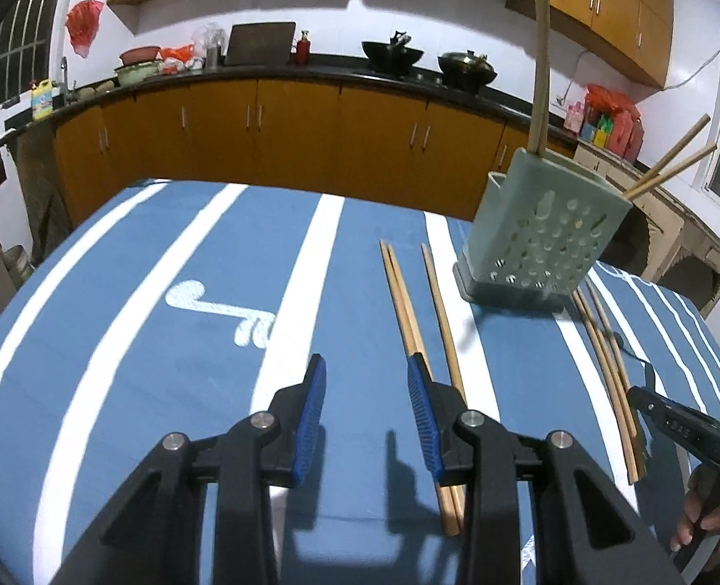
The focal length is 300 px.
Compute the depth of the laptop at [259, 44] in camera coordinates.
1.287 metres
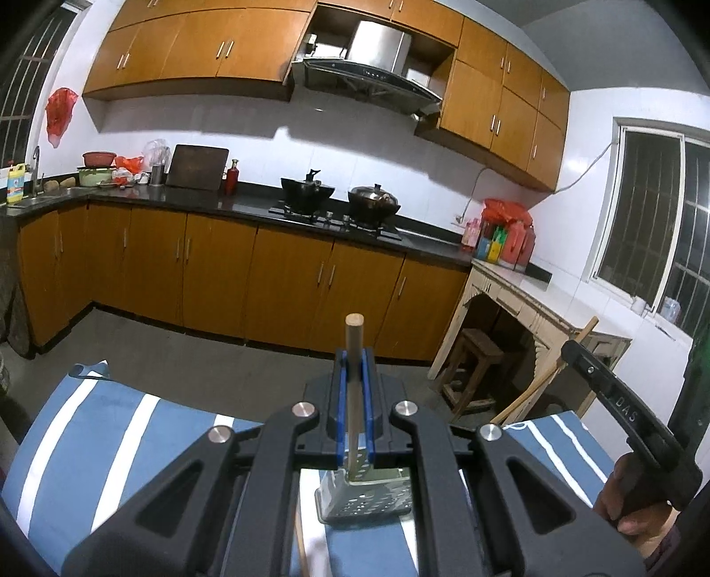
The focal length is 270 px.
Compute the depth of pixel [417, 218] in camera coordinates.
1.924 metres
